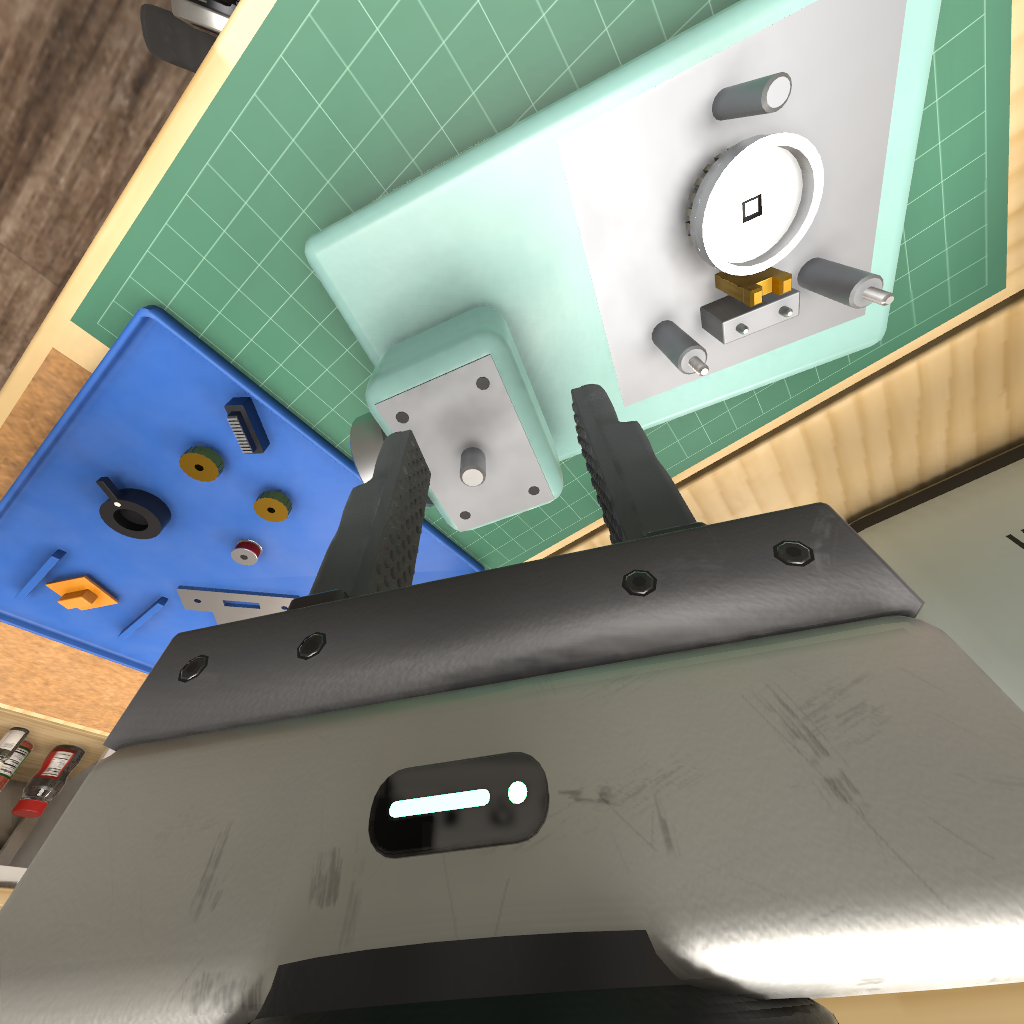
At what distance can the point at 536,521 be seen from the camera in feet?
1.217

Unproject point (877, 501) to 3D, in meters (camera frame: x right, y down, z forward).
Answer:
(0.327, -0.009, 0.380)

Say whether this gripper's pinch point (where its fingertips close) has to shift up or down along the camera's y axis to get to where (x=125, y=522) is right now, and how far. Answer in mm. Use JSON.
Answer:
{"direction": "down", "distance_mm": 36}

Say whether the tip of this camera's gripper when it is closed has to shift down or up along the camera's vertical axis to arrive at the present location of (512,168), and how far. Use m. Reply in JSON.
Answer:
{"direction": "up", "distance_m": 0.122}

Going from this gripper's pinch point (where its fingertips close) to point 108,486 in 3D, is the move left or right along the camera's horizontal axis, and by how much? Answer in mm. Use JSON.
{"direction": "left", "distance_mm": 281}

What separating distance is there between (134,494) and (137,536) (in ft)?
0.123

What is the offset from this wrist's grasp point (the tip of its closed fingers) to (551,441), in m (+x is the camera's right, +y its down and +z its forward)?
(0.028, -0.012, 0.089)

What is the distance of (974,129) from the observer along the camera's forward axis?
0.217 meters

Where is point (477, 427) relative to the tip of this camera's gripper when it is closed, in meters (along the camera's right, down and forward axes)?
(-0.011, -0.012, 0.047)

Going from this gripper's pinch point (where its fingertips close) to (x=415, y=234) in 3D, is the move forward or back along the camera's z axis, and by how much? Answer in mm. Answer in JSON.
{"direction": "forward", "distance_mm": 48}

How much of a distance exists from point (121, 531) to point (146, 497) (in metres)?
0.037

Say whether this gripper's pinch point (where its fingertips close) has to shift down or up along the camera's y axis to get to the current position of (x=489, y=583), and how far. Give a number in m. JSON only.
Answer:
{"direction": "down", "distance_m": 0.039}

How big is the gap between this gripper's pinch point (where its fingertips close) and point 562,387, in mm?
117

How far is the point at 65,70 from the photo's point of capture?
0.761 m

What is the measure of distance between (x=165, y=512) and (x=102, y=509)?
3.7 cm

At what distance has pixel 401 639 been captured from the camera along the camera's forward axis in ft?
0.205

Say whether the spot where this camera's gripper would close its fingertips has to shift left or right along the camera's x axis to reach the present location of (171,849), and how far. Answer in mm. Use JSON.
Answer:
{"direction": "left", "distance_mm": 32}

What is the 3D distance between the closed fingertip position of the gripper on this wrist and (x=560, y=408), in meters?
0.121

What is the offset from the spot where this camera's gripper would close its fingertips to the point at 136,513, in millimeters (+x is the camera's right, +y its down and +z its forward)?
(-282, 29, 175)

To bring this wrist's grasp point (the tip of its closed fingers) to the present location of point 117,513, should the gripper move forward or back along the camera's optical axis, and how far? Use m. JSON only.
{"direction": "forward", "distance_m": 0.170}
